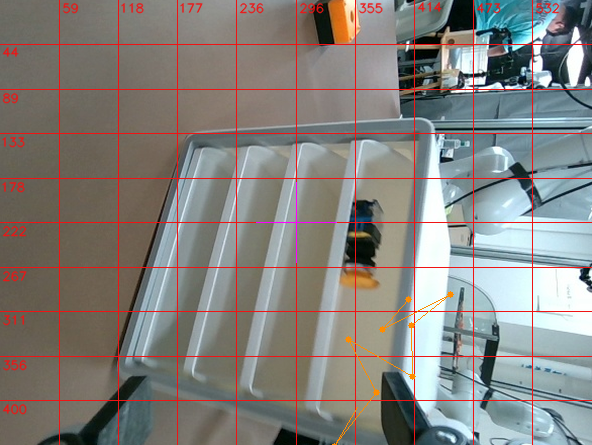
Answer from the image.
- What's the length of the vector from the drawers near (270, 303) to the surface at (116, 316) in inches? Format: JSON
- {"estimate_in": 7}
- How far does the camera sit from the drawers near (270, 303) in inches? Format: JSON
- {"estimate_in": 15}
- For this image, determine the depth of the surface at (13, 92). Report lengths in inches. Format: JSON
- {"estimate_in": 12}
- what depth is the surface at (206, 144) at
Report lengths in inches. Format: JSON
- {"estimate_in": 19}
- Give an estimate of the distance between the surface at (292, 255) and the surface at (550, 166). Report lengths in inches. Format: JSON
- {"estimate_in": 31}
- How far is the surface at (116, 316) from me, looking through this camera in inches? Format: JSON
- {"estimate_in": 16}
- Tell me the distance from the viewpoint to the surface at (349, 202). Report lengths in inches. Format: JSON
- {"estimate_in": 14}
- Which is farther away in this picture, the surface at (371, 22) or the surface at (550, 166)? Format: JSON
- {"estimate": "surface at (371, 22)"}
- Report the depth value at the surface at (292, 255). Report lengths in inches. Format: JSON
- {"estimate_in": 16}
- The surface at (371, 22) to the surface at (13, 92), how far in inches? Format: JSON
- {"estimate_in": 41}
